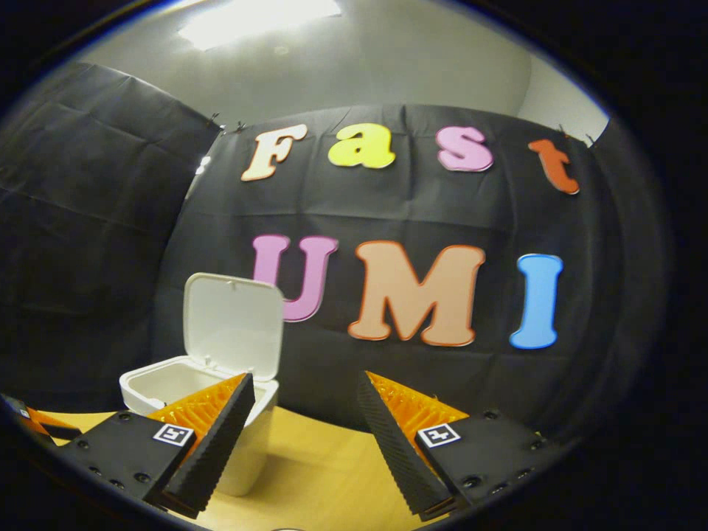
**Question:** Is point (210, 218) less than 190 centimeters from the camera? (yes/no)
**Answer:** Yes.

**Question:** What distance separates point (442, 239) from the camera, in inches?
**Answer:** It's roughly 24 inches from the lens.

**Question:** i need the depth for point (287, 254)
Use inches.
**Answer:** I'd estimate 28 inches.

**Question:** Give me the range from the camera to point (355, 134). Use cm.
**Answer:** It's about 78 centimeters away.

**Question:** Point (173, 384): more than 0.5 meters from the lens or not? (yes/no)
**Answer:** No.

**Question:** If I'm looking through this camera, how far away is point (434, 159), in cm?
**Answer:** Depth: 69 centimeters.

